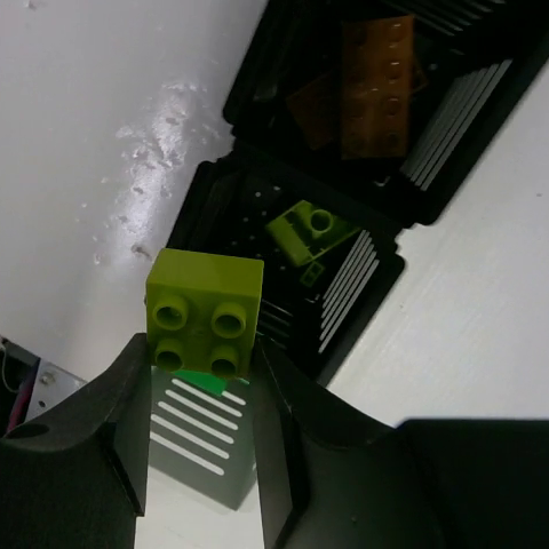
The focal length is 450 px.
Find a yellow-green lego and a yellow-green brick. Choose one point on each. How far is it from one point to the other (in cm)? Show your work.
Yellow-green lego: pixel (311, 229), depth ≈ 24.8 cm
Yellow-green brick: pixel (205, 311), depth ≈ 11.8 cm
Offset in the image plane ≈ 6.8 cm
Depth offset = 24.8 - 11.8 = 13.0 cm
Total distance = √(offset in the image plane² + depth offset²) = √(6.8² + 13.0²) = 14.7 cm
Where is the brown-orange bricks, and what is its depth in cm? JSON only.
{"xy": [374, 86], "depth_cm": 21.4}
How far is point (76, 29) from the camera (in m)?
0.259
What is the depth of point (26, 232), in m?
0.316
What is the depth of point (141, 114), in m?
0.267
